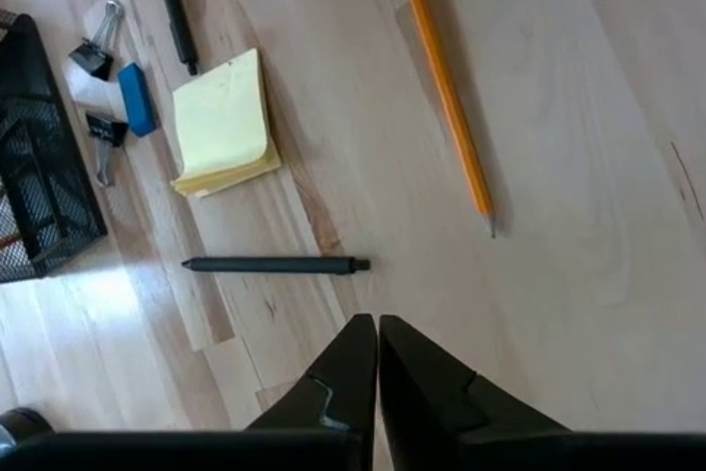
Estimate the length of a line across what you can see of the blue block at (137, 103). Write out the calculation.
Real size ≈ 5.2 cm
Opposite edges: (129, 65), (144, 135)
Size in pixels = √((144 − 129)² + (135 − 65)²) = 72 px
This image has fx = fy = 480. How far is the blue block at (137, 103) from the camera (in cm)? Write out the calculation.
Distance = focal length × real size ÷ size in pixels = 480 × 5.2 ÷ 72 = 34.7 cm
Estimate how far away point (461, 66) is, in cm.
23.6
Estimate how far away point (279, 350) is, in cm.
30.9
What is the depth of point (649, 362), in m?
0.209
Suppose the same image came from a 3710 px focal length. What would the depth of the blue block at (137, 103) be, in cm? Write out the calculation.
Distance = focal length × real size ÷ size in pixels = 3710 × 5.2 ÷ 72 = 267.9 cm
